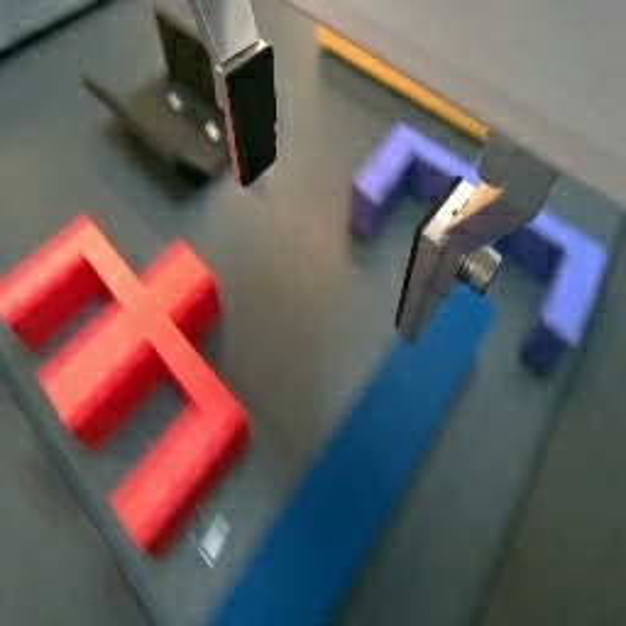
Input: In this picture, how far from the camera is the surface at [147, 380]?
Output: 9.1 inches.
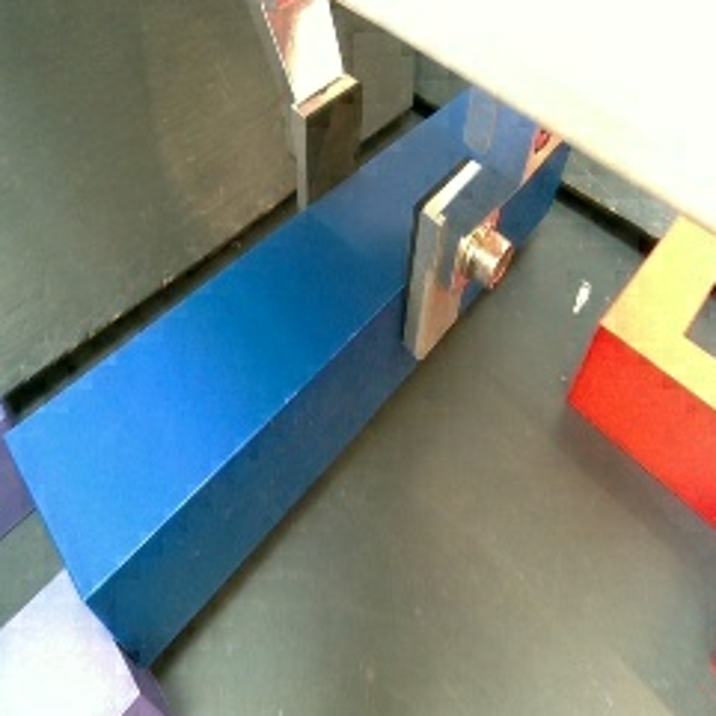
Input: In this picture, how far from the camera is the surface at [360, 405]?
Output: 6.6 inches.
